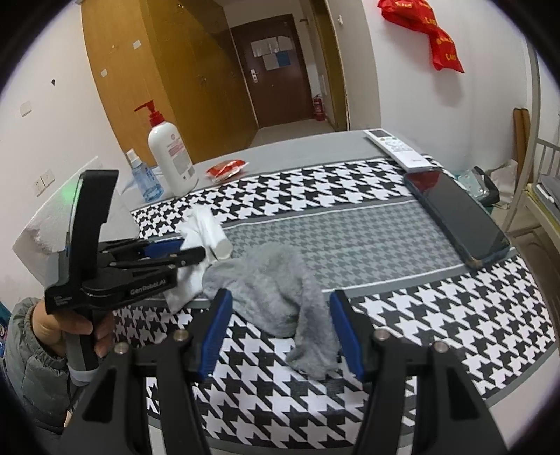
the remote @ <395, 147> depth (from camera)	29.8 cm
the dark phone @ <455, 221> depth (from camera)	17.1 cm
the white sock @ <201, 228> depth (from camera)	21.7 cm
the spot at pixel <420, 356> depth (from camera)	6.2 cm
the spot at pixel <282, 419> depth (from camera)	10.4 cm
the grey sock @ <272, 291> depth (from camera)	15.8 cm
